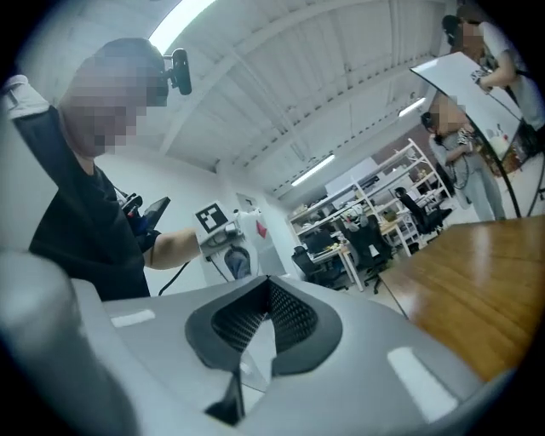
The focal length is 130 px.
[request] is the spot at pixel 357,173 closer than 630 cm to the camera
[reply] Yes.
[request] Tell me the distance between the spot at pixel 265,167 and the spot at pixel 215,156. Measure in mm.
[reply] The distance is about 1073 mm.
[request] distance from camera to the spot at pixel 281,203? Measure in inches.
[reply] Approximately 151.9 in.
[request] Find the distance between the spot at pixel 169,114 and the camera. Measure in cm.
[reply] Close to 101.1 cm.
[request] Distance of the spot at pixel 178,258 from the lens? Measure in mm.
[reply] 274 mm, roughly.
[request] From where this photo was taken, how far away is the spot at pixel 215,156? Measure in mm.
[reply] It's roughly 1902 mm from the lens.
